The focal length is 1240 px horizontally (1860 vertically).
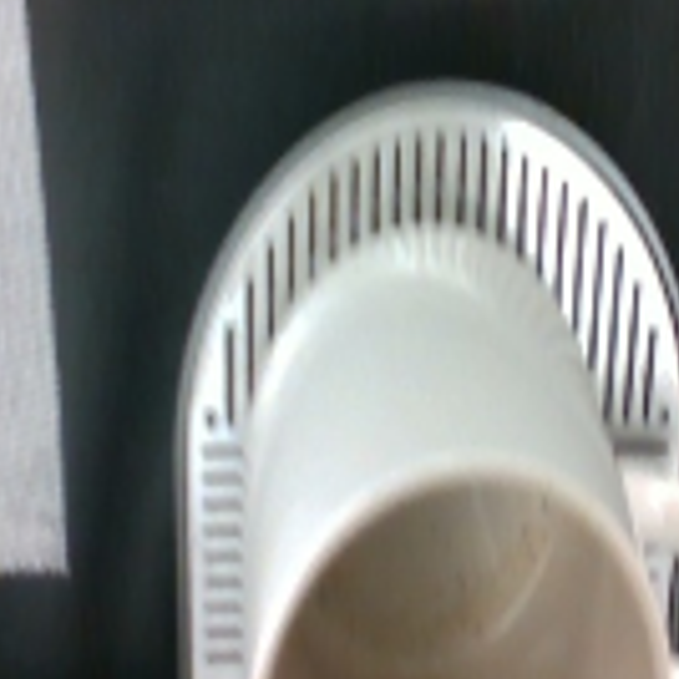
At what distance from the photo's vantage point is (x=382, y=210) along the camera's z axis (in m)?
0.333

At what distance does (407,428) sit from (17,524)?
159mm

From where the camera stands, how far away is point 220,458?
0.356m

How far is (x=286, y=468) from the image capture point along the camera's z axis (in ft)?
0.985

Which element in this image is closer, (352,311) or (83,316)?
(352,311)

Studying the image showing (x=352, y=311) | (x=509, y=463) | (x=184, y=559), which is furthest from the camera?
(x=184, y=559)

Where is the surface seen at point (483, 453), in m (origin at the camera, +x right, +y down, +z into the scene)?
(0.030, 0.016, 0.260)

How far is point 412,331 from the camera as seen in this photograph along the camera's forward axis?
0.305 metres

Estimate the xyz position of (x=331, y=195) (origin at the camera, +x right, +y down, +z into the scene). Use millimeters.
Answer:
(-2, -26, 334)

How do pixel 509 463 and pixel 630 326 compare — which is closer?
pixel 509 463

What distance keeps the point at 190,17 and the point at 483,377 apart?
11.4cm

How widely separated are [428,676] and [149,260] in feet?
0.372

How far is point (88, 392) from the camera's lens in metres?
0.372

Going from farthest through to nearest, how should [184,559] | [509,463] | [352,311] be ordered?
1. [184,559]
2. [352,311]
3. [509,463]

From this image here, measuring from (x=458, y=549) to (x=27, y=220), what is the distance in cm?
13.8

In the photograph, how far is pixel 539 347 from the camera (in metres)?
0.309

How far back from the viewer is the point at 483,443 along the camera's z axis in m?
0.262

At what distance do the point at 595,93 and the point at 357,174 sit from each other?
0.074 meters

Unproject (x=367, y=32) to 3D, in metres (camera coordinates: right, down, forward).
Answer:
(0.008, -0.057, 0.346)

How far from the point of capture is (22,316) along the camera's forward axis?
1.199 ft

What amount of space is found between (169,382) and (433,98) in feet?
0.331

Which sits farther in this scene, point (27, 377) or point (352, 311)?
point (27, 377)

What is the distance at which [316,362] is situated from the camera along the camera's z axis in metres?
0.316
